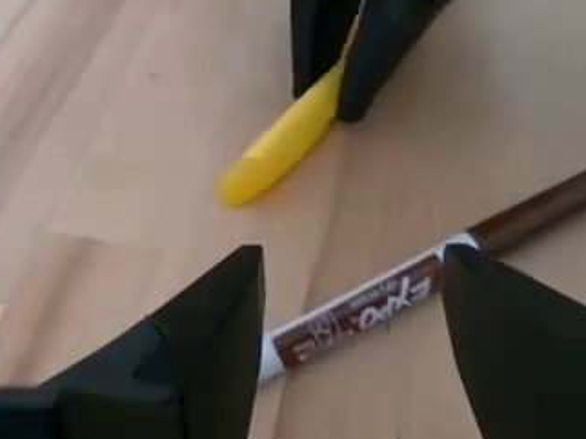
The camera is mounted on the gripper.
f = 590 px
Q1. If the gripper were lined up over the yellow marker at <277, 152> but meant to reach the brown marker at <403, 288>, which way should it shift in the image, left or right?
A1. Right.

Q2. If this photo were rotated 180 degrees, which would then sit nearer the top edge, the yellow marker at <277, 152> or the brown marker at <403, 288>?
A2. The brown marker.

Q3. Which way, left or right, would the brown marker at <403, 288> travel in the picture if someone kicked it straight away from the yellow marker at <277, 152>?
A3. Right.

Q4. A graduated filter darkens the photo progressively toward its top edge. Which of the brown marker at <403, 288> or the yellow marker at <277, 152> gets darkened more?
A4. The yellow marker.

